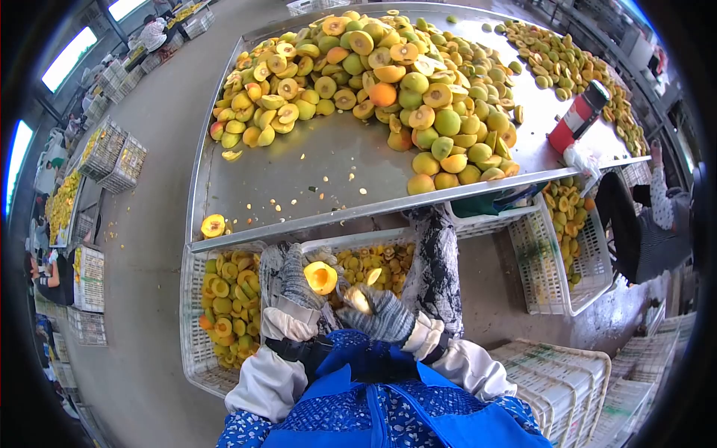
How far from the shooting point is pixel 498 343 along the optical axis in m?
0.678

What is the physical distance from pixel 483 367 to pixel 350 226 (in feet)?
2.229

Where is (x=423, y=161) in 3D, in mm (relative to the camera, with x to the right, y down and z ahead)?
(141, -128, 471)

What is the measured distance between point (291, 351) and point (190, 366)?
0.612 m

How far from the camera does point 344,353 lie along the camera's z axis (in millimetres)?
366

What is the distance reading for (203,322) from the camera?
616 millimetres

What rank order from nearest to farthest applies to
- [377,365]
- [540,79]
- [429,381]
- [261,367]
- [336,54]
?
[429,381] < [261,367] < [377,365] < [336,54] < [540,79]

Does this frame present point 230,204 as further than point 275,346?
Yes

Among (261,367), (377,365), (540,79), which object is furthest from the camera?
(540,79)

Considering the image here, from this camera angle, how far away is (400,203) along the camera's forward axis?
0.417 m

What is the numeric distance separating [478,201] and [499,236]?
0.356 m

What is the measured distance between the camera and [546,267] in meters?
0.620

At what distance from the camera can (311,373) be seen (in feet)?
1.040

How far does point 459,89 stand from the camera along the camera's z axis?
42.8 centimetres

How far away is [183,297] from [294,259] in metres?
0.564

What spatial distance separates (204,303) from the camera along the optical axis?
0.646 metres

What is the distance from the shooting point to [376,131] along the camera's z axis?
54.8 centimetres

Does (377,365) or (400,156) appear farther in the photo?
(400,156)

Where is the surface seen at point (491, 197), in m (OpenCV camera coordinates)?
(0.361, -0.061, 0.544)

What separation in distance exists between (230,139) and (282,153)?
181 mm

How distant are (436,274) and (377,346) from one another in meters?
0.181

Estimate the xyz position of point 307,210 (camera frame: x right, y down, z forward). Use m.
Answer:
(-0.107, -0.021, 0.484)

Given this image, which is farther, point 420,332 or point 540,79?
point 540,79
